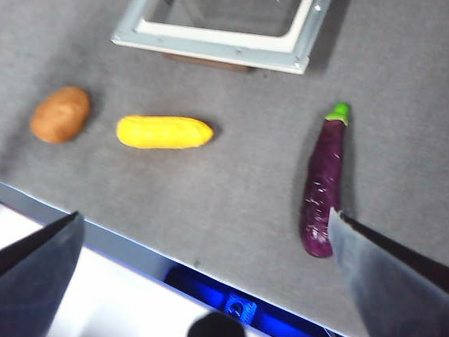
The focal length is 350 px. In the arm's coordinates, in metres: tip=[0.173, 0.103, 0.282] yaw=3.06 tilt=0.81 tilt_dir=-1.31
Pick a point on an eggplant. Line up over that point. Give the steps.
Eggplant: pixel (323, 181)
Going straight down, the gripper lands at: (296, 269)
Error right in the image ≈ 0.039 m
Error up in the image ≈ 0.080 m
Image right, in the arm's axes = (cos(yaw), sin(yaw)) = (cos(3.06), sin(3.06)) = (-0.997, 0.082)
Image up, in the arm's axes = (-sin(yaw), cos(yaw)) = (-0.082, -0.997)
Move = error right × image right + error up × image up = 0.039 × (-0.997, 0.082) + 0.080 × (-0.082, -0.997) = (-0.045, -0.077) m
New position = tip + move = (0.173, 0.103) + (-0.045, -0.077) = (0.128, 0.026) m
Distance to move = √((-0.045)² + (-0.077)²) = 0.089 m
Lined up before the move (within 0.02 m)? 0.089 ≥ 0.02, so no
